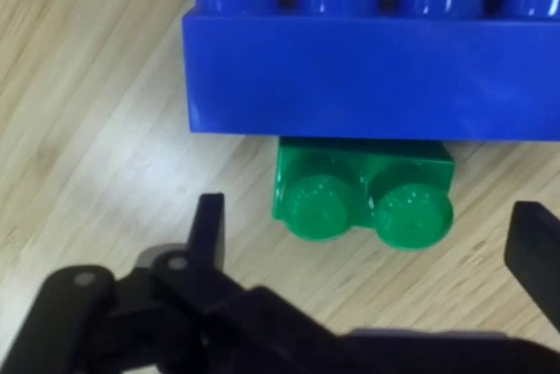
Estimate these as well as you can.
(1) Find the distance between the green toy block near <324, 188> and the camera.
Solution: 16.5 cm
